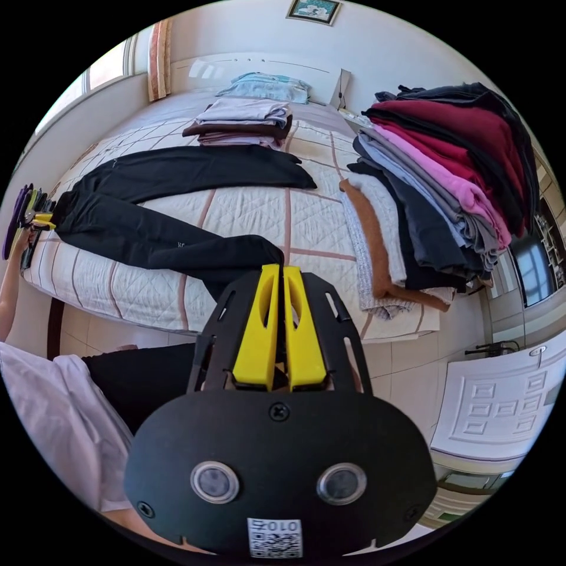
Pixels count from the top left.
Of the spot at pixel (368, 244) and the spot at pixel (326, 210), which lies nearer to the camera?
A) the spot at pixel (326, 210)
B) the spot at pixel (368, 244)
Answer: B)
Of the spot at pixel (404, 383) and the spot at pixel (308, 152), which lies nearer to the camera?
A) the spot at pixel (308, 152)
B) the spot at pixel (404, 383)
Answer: A)
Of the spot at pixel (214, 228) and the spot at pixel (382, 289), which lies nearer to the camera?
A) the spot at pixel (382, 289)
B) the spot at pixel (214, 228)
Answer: A)
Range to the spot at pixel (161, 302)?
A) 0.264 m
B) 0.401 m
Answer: A)
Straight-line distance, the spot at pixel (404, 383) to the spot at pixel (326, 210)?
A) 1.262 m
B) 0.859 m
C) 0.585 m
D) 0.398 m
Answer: A)
